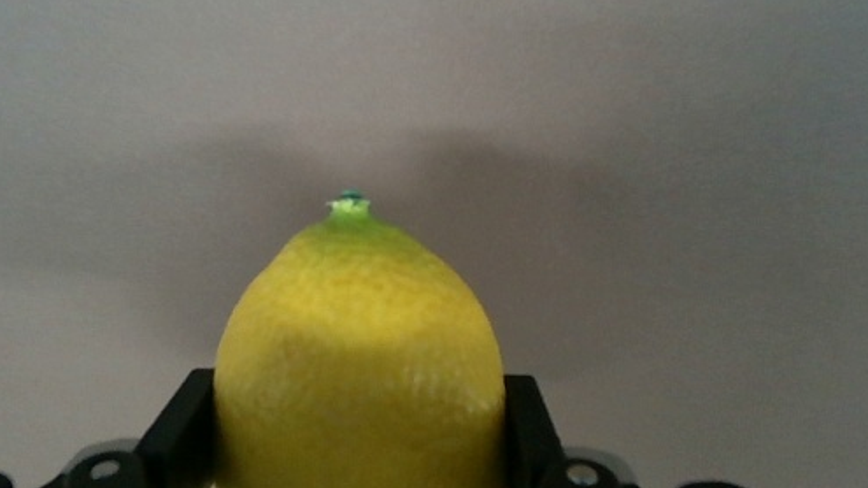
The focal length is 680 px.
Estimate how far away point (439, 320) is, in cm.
13.5
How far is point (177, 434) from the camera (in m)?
0.13
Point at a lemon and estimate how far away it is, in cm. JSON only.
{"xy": [358, 387], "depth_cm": 12.5}
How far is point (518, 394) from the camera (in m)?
0.14
